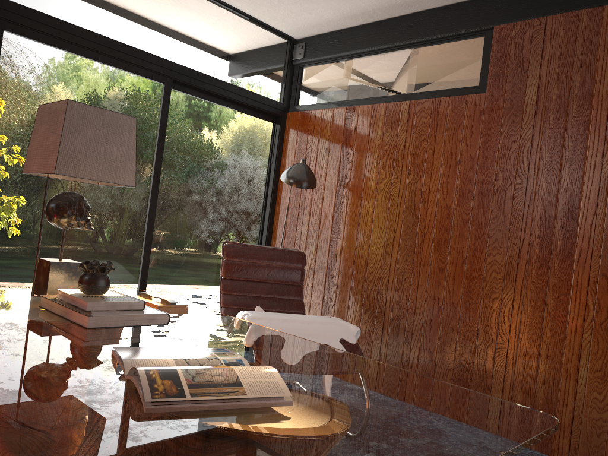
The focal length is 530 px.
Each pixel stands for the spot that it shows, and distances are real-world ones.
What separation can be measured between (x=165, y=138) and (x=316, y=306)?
161 centimetres

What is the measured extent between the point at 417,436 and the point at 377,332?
2.57 metres

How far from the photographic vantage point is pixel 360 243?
3.69 metres

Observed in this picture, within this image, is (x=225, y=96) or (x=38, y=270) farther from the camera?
(x=225, y=96)

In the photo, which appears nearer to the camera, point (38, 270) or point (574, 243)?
point (38, 270)

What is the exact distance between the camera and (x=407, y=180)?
11.4 feet

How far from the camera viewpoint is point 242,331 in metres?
1.80

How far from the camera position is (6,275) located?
2890mm

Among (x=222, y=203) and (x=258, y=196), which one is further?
(x=258, y=196)

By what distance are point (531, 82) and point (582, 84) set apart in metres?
0.27

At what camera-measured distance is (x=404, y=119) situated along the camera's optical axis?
3543mm

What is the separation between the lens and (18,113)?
9.41ft

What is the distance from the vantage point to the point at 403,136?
3532 millimetres

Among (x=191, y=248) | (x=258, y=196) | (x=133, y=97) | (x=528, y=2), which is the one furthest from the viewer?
(x=258, y=196)

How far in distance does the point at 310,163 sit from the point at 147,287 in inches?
59.9

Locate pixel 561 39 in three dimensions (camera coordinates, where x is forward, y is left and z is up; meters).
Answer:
(2.90, -1.42, 1.04)

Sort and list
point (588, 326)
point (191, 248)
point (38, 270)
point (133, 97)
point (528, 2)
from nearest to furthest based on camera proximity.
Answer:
point (38, 270)
point (588, 326)
point (528, 2)
point (133, 97)
point (191, 248)

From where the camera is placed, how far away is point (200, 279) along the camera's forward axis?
389cm

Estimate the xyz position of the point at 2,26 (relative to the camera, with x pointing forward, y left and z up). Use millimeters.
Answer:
(2775, 1588, 1062)

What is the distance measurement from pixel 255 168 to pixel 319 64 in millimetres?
966

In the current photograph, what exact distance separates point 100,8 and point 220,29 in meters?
0.90

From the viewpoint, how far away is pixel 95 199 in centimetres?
322

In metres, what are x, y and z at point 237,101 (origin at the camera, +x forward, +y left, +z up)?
(3.96, 0.50, 0.95)
